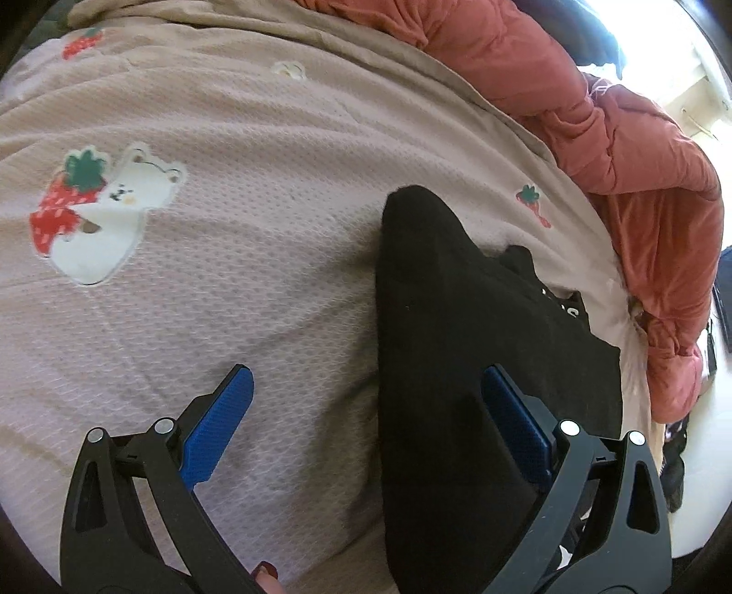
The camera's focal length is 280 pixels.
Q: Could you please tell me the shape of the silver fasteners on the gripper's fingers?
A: The silver fasteners look round.
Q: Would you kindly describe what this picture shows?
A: A two-fingered gripper with blue pads is held over a bed with a pale printed cover, a piece of black fabric and a bunched-up coral-pink duvet.
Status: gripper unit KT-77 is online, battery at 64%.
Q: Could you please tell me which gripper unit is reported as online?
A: The gripper unit reported as online is KT-77.
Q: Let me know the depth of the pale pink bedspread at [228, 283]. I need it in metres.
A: approximately 0.115 m
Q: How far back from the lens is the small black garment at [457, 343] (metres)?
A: approximately 0.125 m
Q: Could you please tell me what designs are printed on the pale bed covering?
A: It is printed with strawberries and a white bear-like character.
